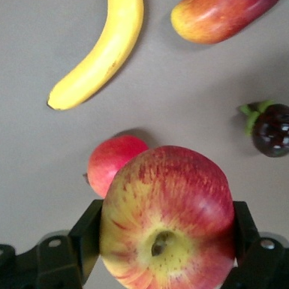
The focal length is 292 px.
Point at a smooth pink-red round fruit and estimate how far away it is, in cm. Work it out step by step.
Pixel: (112, 161)
Opposite edges: (90, 184), (133, 135)
Size in the image = √((133 − 90)² + (184 − 135)²) = 65 px
Real size ≈ 7.4 cm
Distance = focal length × real size / size in the image = 292 × 7.4 / 65 = 33.2 cm
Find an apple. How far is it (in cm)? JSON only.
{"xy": [168, 218], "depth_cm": 12.7}
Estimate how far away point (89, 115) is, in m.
0.378
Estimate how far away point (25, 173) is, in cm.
40.6
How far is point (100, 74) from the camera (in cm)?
32.6
